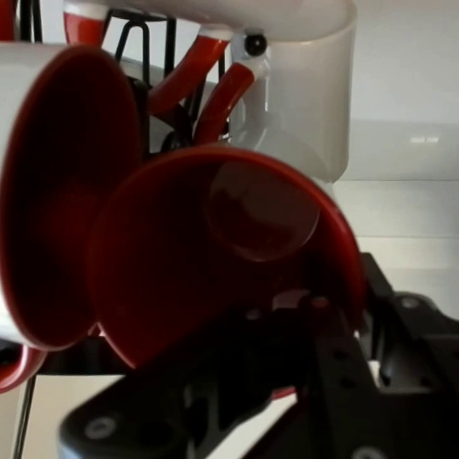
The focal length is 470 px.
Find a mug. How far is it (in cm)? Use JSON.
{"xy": [221, 233], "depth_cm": 22.7}
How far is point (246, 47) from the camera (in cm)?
23.9
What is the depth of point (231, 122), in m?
0.288
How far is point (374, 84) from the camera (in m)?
0.538
